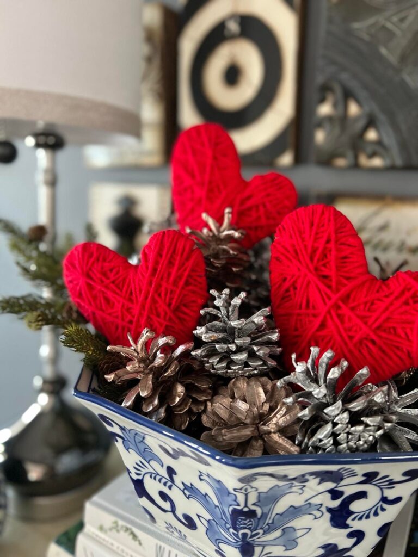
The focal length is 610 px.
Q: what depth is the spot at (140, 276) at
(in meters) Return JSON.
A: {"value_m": 0.422}
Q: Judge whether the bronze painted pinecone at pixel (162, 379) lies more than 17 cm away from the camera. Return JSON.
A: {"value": true}
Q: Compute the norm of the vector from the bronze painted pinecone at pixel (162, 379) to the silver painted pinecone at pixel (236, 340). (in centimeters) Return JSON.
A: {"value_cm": 5.6}
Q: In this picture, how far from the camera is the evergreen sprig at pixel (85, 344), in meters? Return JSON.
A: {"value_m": 0.419}
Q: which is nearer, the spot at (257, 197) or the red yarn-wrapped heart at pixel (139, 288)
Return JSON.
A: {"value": "red yarn-wrapped heart at pixel (139, 288)"}
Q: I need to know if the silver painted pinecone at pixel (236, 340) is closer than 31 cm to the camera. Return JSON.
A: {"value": false}
